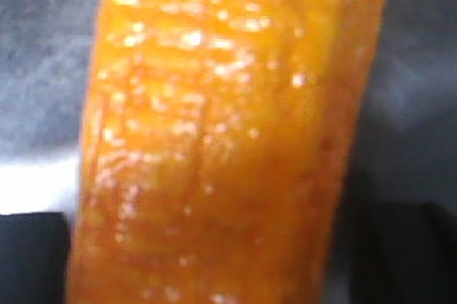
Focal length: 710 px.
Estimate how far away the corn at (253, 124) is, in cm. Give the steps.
Physical size ~ 3.6 cm
Edges: (86, 104), (352, 137)
Size in the image = sqrt((352 - 86)**2 + (137 - 104)**2) = 268 px
Depth = focal length * physical size / size in the image = 710 * 3.6 / 268 = 9.5 cm
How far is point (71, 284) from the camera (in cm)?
9.1
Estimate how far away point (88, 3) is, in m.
0.139
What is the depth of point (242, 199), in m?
0.088
